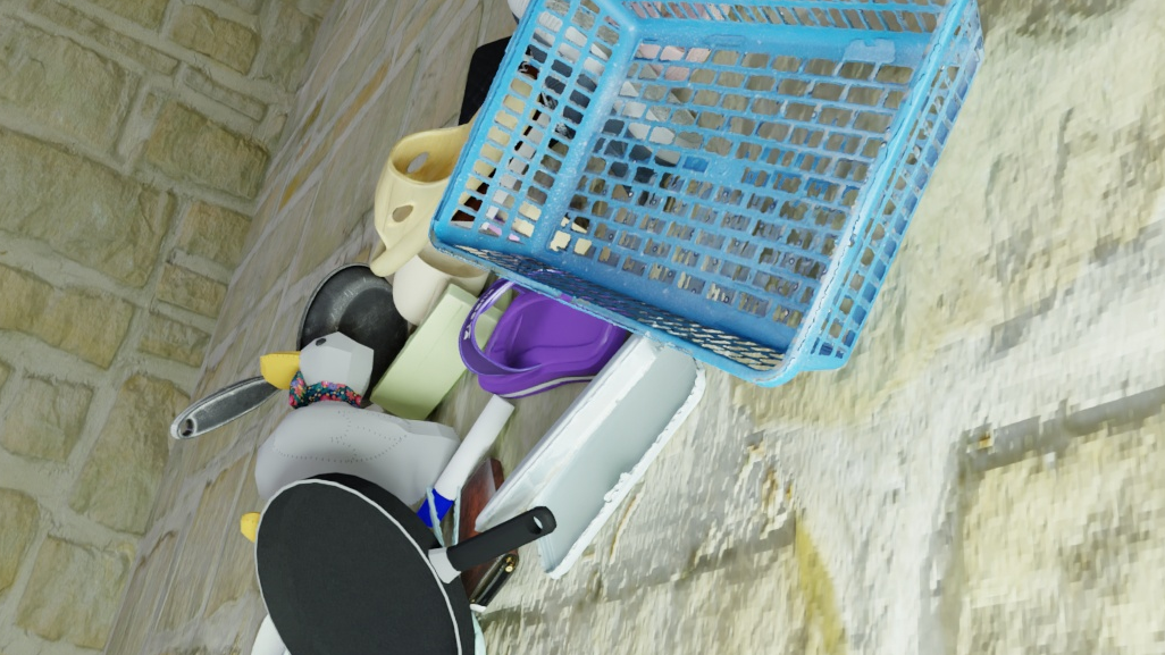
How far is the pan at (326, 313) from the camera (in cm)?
119.1
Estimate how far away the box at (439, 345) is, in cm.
110.4
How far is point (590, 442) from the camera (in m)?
0.726
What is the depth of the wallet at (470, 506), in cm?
89.9
